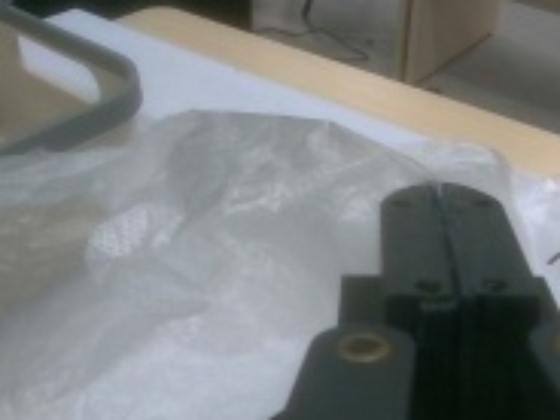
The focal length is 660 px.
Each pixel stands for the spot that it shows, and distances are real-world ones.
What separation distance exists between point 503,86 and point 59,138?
1887 mm

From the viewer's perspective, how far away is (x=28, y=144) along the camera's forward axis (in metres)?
0.297

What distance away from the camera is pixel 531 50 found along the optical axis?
2182mm

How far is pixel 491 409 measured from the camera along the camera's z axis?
78 mm

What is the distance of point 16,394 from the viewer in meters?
0.292

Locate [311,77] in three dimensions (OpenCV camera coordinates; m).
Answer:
(0.029, -0.115, 0.574)

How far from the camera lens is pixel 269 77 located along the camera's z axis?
573 millimetres

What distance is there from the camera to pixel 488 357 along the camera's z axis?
0.077 meters

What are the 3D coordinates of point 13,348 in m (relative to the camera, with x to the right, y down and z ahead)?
(-0.113, 0.060, 0.307)

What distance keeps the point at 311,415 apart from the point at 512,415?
1.22 inches

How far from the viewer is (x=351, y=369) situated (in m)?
0.067

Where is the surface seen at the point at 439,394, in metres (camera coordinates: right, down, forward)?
(0.020, 0.023, 0.080)

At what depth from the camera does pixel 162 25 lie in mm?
668

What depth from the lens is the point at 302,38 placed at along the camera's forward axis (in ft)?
7.374
